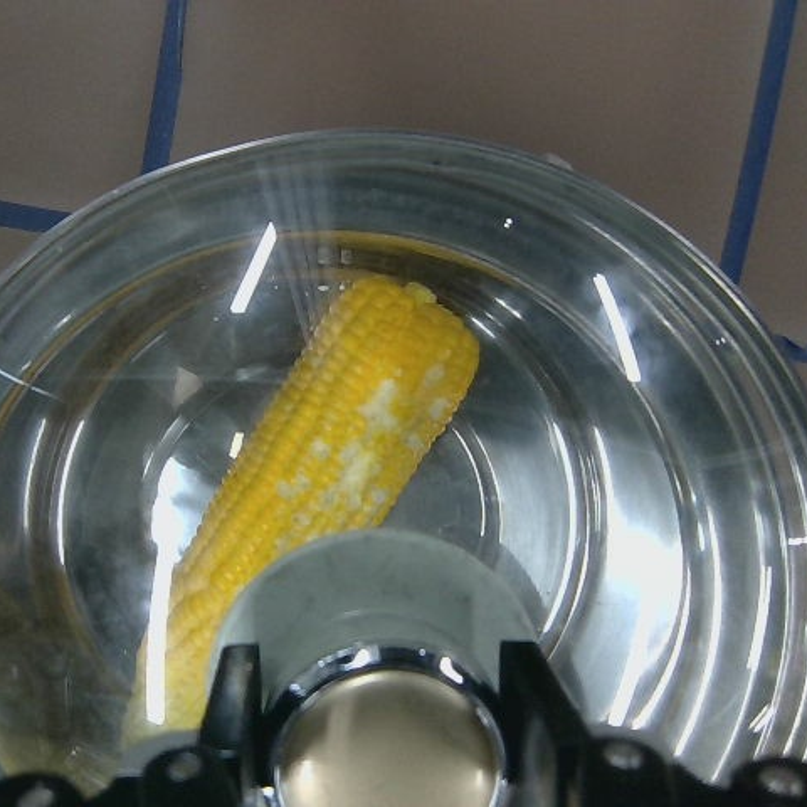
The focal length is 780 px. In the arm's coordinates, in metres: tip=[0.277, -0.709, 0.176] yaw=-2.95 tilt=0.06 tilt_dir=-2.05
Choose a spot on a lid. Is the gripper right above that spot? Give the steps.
Lid: pixel (125, 385)
Spot straight below the gripper: (378, 685)
Gap right in the image: about -0.075 m
Gap up in the image: about 0.058 m
Image right, in the arm's axes = (cos(yaw), sin(yaw)) = (cos(-2.95), sin(-2.95)) = (-0.982, -0.190)
Image up, in the arm's axes = (-sin(yaw), cos(yaw)) = (0.190, -0.982)
Move = gap right * image right + gap up * image up = -0.075 * (-0.982, -0.190) + 0.058 * (0.190, -0.982) = (0.085, -0.043) m
Target = tip + move = (0.277, -0.709) + (0.085, -0.043) = (0.362, -0.752) m
Distance to move = sqrt(0.085^2 + (-0.043)^2) = 0.095 m
Lined up (within 0.02 m)? 0.095 >= 0.02, so no
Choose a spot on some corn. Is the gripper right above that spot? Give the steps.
Corn: pixel (379, 382)
Spot straight below the gripper: (378, 685)
Gap right in the image: about 0.009 m
Gap up in the image: about 0.059 m
Image right, in the arm's axes = (cos(yaw), sin(yaw)) = (cos(-2.95), sin(-2.95)) = (-0.982, -0.190)
Image up, in the arm's axes = (-sin(yaw), cos(yaw)) = (0.190, -0.982)
Move = gap right * image right + gap up * image up = 0.009 * (-0.982, -0.190) + 0.059 * (0.190, -0.982) = (0.002, -0.060) m
Target = tip + move = (0.277, -0.709) + (0.002, -0.060) = (0.279, -0.769) m
Distance to move = sqrt(0.002^2 + (-0.060)^2) = 0.060 m
Lined up (within 0.02 m)? 0.060 >= 0.02, so no
